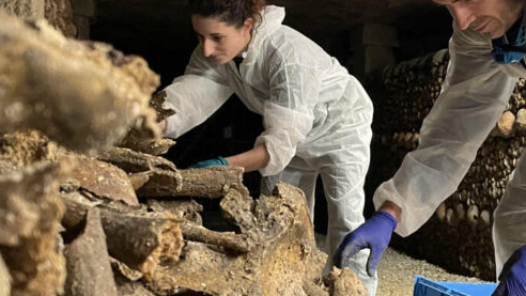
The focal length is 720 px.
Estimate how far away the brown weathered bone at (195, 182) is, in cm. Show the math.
Edge pixels: (141, 185), (241, 184)
Physical span: about 17.3 cm
Span in the image = sqrt((241 - 141)^2 + (185 - 184)^2) = 100 px
Depth = focal length * physical span / span in the image = 720 * 17.3 / 100 = 124.6 cm
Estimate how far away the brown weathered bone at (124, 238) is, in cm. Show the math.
Edge pixels: (62, 223), (182, 251)
Physical span: about 11.8 cm
Span in the image = sqrt((182 - 62)^2 + (251 - 223)^2) = 123 px
Depth = focal length * physical span / span in the image = 720 * 11.8 / 123 = 69.1 cm
